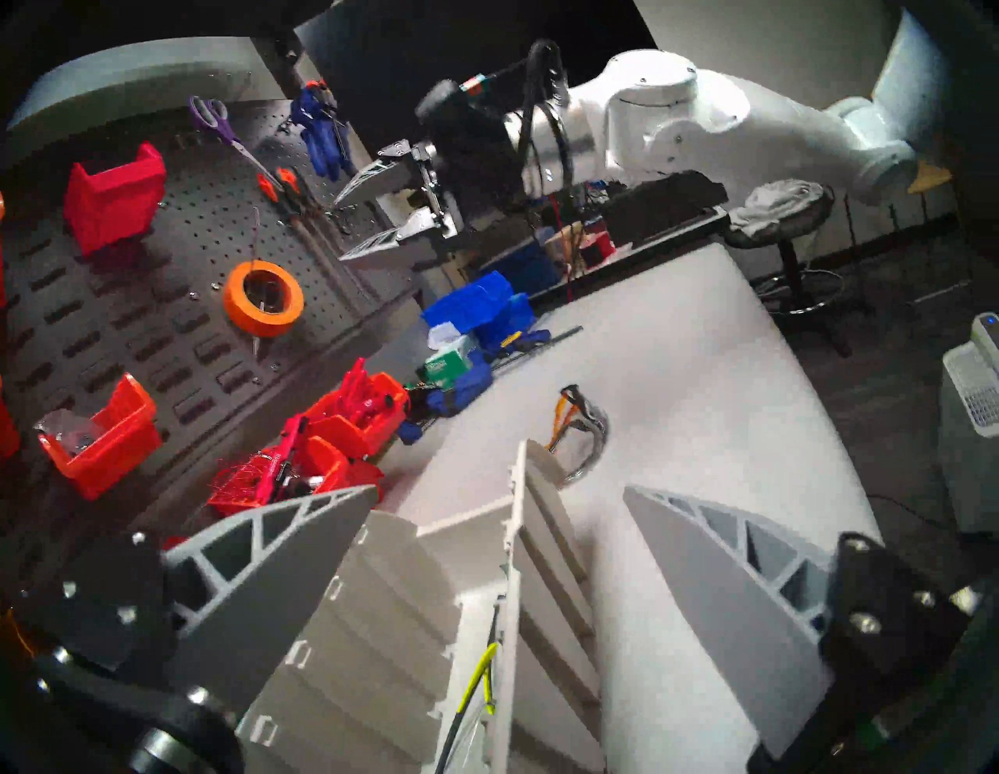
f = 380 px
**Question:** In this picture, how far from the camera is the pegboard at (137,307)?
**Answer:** It's roughly 41.6 centimeters from the lens.

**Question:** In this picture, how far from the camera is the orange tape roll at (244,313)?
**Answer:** It's roughly 50.3 centimeters from the lens.

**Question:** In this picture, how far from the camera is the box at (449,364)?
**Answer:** It's roughly 81.3 centimeters from the lens.

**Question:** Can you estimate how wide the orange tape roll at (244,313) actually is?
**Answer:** Looks like 11.7 centimeters.

